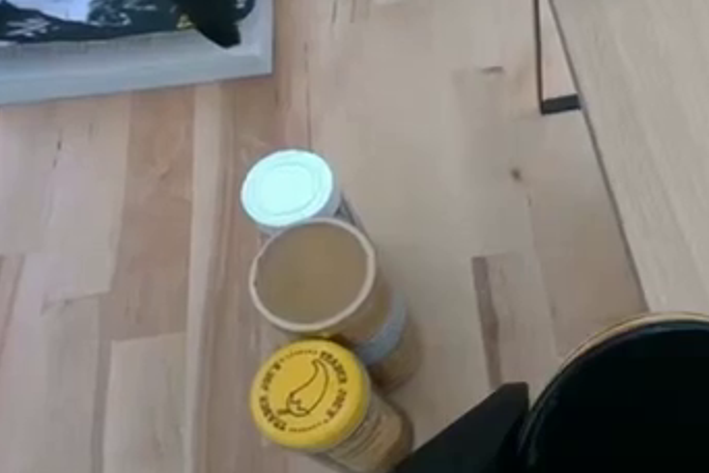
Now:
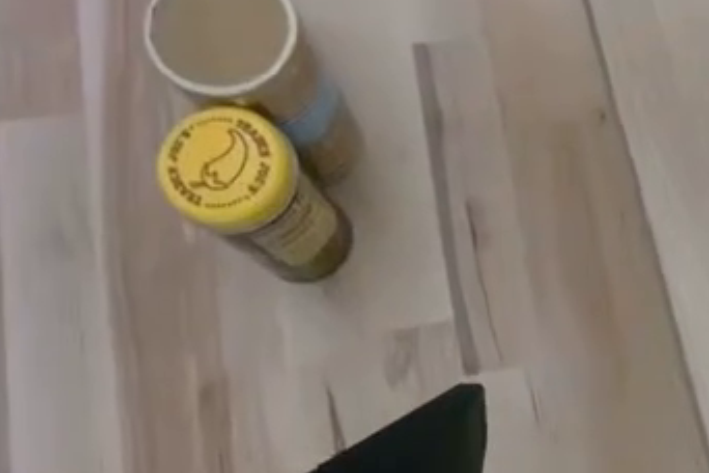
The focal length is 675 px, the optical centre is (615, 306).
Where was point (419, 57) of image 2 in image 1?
[478, 268]
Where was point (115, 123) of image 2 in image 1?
[211, 339]
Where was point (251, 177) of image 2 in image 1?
[330, 402]
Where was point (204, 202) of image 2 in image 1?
[288, 427]
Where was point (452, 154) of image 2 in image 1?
[506, 355]
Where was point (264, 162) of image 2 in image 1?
[342, 388]
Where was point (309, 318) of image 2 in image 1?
out of view
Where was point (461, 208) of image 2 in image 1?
hidden
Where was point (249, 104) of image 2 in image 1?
[331, 336]
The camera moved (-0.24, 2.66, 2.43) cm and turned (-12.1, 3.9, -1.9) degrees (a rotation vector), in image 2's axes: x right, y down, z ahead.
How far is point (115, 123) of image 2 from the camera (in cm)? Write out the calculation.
Same point in image 1: (211, 339)
Lens distortion: too large to triangulate
Estimated depth ≈ 36.4 cm
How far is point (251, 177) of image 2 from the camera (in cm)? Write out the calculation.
Same point in image 1: (330, 402)
Lens distortion: small
Without the rotation = (330, 402) rotated by (12.1, -3.9, 1.9) degrees = (275, 249)
Parallax in y = 249 − 177 = 72 px
Pixels from centre = 249 − 306 = -57 px
Depth = (focal length × move down − pixels from centre × move ahead) ÷ parallax = (675 × 2.66 − (-57) × 2.43) ÷ 72 = (1795.5 − (-138.51)) ÷ 72 = 1934.01 ÷ 72 = 26.9 cm
